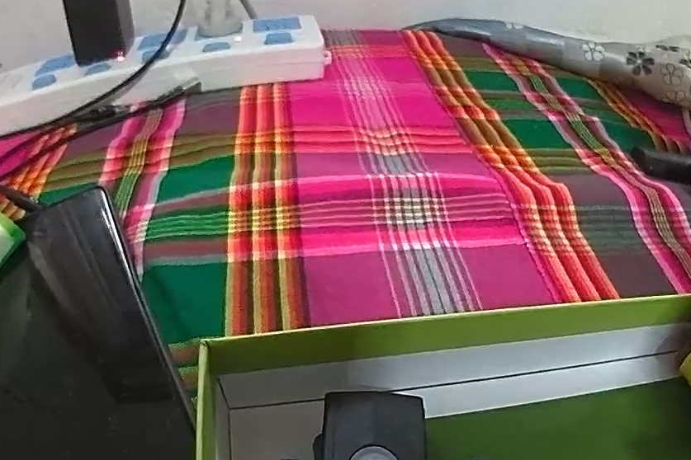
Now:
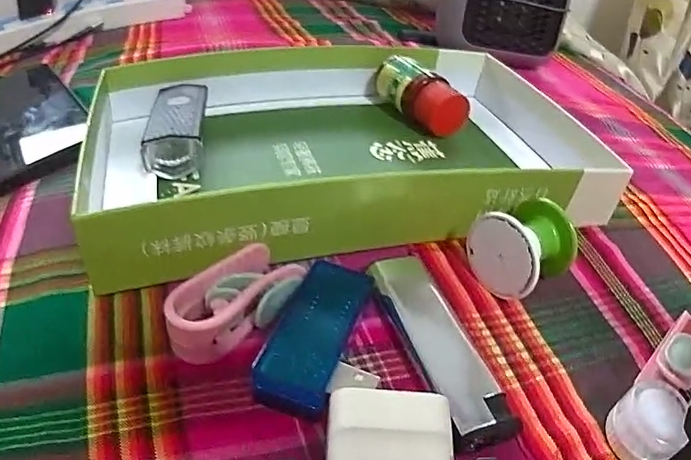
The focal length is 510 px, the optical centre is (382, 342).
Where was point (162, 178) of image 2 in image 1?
out of view
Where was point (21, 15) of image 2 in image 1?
[79, 59]
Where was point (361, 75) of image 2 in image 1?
[653, 333]
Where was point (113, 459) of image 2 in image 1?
out of view
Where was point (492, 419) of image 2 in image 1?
out of view
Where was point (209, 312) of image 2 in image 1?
out of view
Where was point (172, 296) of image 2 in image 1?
out of view
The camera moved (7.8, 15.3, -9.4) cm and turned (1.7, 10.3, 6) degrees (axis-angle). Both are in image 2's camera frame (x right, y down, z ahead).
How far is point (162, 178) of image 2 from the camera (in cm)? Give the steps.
In image 1: out of view, so can't triangulate
Depth ~ 20.4 cm
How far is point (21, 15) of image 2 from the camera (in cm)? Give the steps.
In image 1: (79, 59)
Lens distortion: too large to triangulate
Depth ~ 31.4 cm
